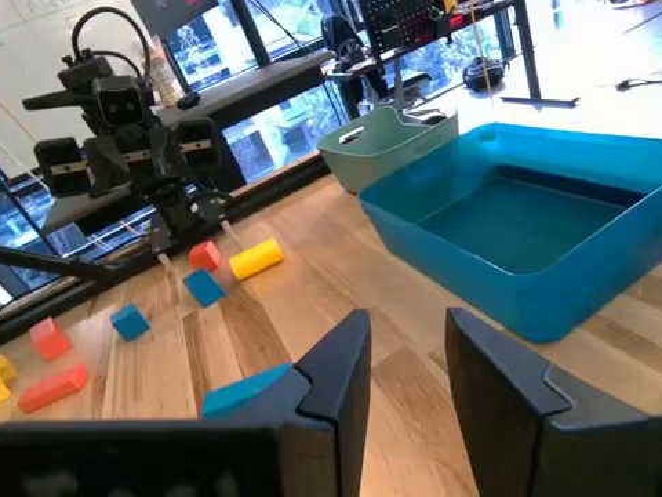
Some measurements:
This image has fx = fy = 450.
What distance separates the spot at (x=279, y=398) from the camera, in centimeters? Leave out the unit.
7
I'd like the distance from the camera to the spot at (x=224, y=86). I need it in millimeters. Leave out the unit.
1341
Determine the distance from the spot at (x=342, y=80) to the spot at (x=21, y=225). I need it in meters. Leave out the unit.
2.44
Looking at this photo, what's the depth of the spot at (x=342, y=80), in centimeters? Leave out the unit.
242
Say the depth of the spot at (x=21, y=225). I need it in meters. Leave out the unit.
3.23
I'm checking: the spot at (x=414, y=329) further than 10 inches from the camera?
Yes.
